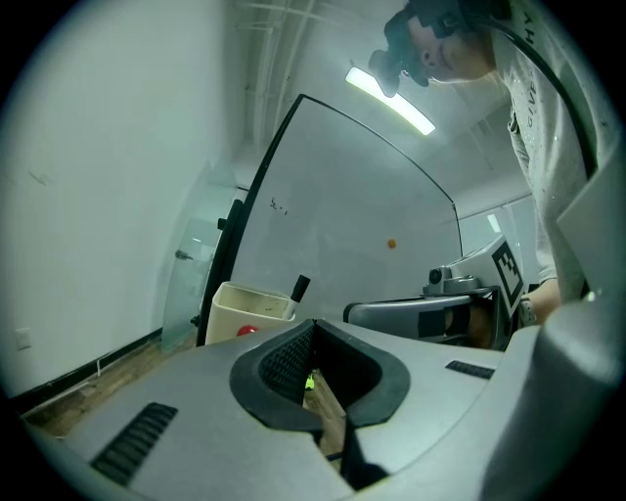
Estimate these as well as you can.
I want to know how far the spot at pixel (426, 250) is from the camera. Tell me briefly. Approximately 55.1 cm.
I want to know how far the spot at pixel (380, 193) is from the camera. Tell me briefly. Approximately 49.3 cm.
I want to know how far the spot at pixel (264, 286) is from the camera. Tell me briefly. Approximately 30.3 cm.
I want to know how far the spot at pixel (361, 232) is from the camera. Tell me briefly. Approximately 42.4 cm.
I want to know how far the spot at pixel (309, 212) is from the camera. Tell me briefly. Approximately 37.2 cm.
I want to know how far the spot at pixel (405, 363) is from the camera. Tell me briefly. Approximately 4.5 cm.
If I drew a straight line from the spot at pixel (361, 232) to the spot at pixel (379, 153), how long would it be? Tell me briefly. 41.9 cm or so.
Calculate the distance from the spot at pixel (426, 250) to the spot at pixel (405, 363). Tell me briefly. roughly 68.4 cm
